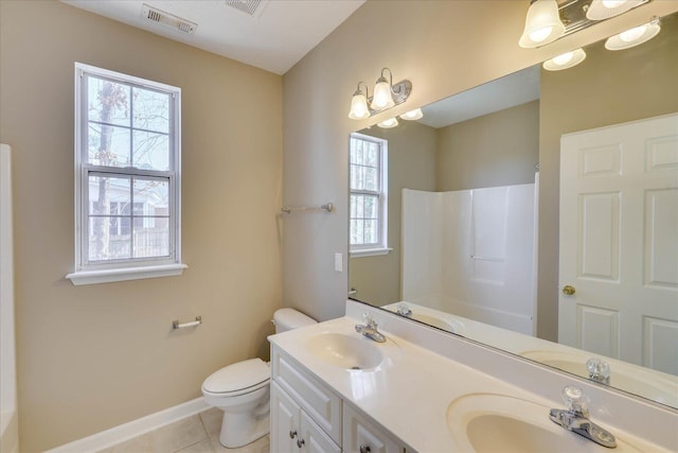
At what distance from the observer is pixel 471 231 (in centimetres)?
121

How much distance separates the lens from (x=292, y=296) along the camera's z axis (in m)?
2.31

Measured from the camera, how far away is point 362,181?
66.5 inches

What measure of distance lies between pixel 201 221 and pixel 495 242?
73.3 inches

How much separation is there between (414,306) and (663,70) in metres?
1.14

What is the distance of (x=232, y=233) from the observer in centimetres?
218

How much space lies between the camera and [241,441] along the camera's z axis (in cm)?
174

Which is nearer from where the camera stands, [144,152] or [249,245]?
[144,152]

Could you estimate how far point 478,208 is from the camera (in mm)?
1188

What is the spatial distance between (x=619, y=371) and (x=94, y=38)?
9.39 feet

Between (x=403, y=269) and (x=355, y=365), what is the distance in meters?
0.53

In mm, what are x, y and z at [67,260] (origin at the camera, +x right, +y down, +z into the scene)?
(-1560, 195, 1618)

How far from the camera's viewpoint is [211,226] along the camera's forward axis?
2.08 meters

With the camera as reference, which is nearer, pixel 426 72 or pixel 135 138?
pixel 426 72

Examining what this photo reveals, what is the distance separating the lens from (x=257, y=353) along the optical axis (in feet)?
7.66

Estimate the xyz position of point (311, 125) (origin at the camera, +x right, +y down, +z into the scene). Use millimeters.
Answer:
(-197, -735, 2057)

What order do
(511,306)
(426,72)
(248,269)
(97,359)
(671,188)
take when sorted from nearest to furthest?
(671,188), (511,306), (426,72), (97,359), (248,269)

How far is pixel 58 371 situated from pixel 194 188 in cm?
131

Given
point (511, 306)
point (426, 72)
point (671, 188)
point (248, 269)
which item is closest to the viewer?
point (671, 188)

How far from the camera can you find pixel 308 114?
6.84 ft

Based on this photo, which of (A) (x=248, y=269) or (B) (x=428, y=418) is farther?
(A) (x=248, y=269)

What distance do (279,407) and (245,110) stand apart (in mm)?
2037

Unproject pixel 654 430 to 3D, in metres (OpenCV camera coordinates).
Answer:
(0.79, 0.51, 0.71)
